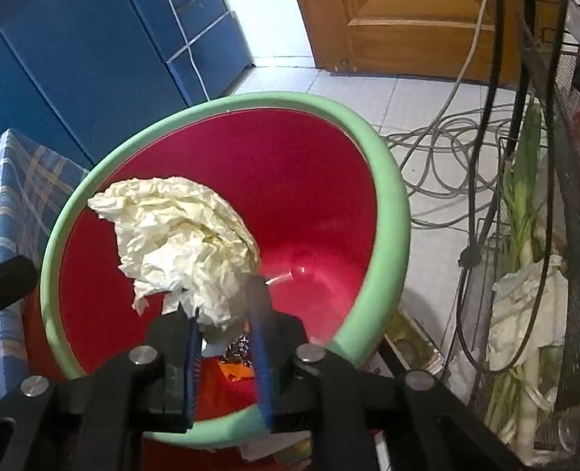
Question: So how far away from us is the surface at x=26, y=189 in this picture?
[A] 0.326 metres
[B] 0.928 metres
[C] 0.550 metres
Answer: [A]

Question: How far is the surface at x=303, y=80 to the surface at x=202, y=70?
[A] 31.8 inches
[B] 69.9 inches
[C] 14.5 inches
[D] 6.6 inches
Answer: [C]

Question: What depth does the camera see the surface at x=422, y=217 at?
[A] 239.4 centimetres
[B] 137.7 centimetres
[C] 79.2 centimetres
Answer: [C]

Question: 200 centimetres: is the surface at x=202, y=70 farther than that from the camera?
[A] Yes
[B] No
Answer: [B]

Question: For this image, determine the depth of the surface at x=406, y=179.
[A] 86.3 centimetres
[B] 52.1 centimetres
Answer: [A]

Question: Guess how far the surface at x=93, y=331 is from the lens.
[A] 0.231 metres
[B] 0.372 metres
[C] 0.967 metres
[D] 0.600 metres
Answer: [A]

